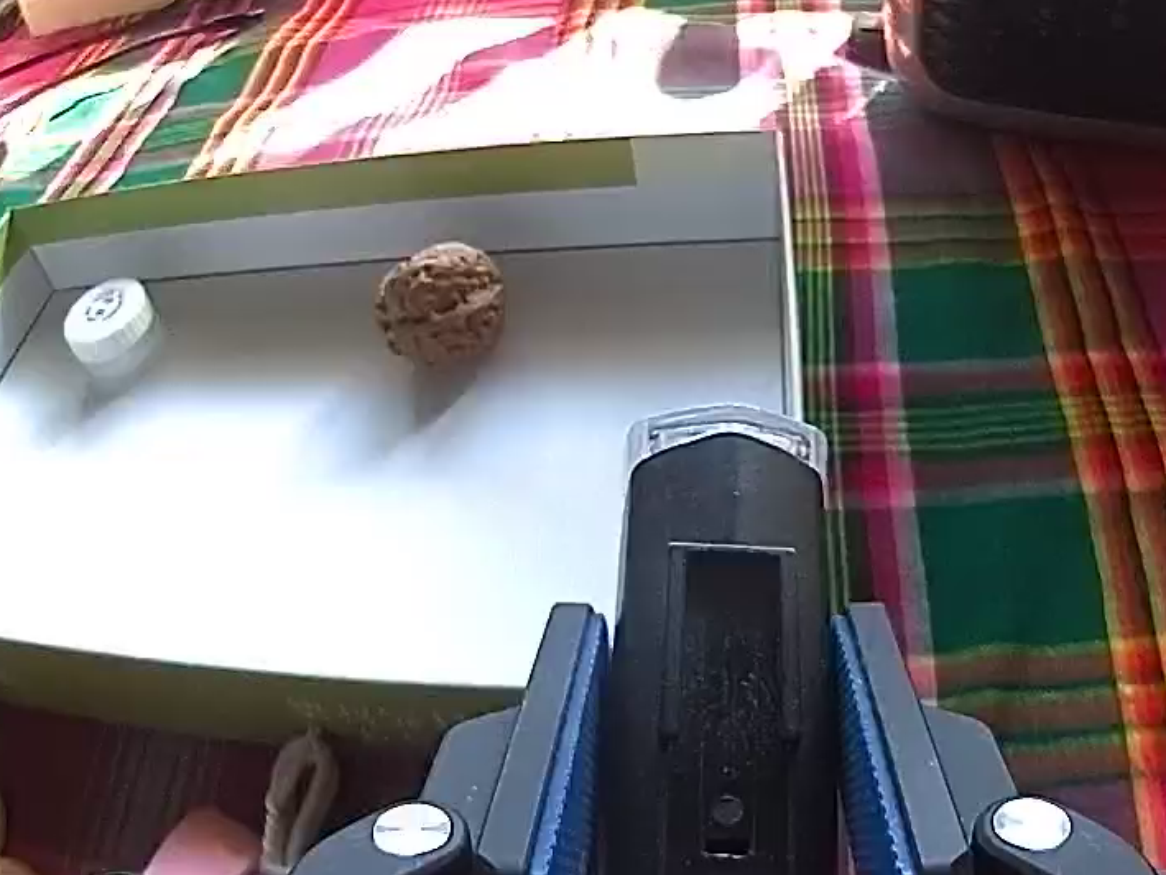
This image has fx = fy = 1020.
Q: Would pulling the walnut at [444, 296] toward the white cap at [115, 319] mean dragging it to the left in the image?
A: Yes
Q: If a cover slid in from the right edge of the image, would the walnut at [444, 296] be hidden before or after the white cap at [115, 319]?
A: Before
